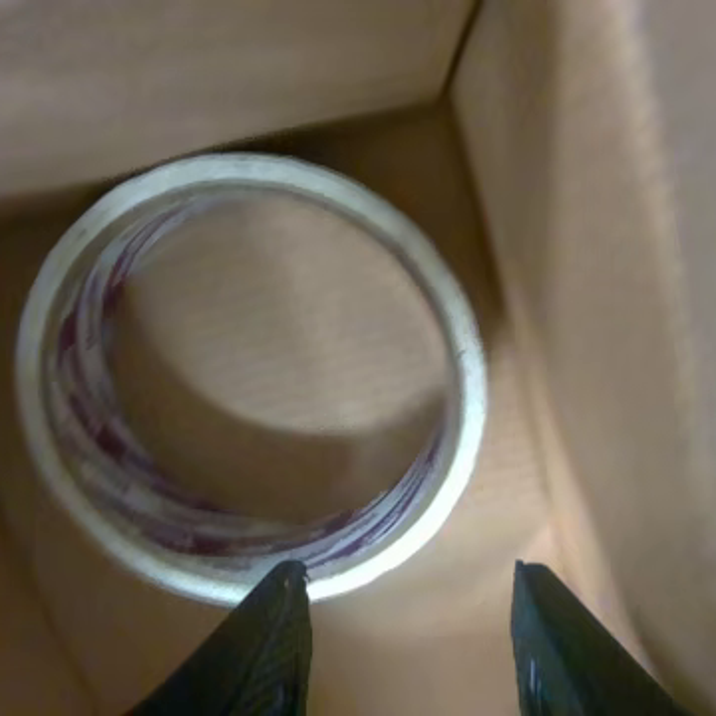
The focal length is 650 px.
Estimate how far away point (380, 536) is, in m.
0.138
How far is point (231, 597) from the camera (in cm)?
13.4
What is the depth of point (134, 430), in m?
0.149
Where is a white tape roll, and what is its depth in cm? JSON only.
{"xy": [191, 545], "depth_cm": 14.0}
